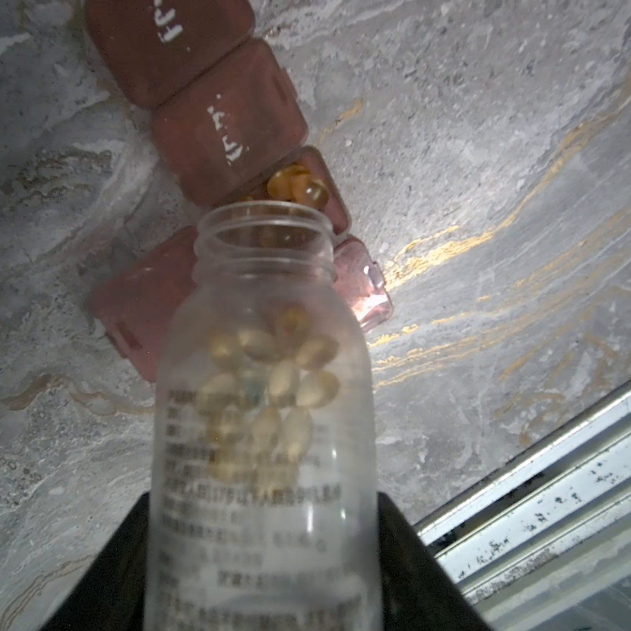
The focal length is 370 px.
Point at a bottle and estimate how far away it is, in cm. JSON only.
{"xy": [264, 535], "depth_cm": 6.4}
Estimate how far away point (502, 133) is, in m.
0.123
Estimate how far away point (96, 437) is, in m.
0.162
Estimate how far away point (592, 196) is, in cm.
13.0
